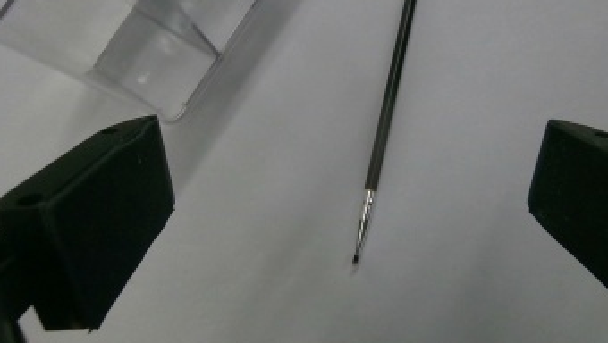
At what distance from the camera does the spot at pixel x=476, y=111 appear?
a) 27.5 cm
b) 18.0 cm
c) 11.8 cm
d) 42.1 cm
b)
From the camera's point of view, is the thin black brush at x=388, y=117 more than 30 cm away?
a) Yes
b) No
b)
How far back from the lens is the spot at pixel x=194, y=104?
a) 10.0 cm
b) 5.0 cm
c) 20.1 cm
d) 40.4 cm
c)
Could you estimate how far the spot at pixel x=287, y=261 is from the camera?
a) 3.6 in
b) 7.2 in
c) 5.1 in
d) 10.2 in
b)
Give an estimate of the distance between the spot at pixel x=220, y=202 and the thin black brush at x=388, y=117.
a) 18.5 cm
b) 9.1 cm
b)
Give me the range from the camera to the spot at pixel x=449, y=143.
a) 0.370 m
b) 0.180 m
b)
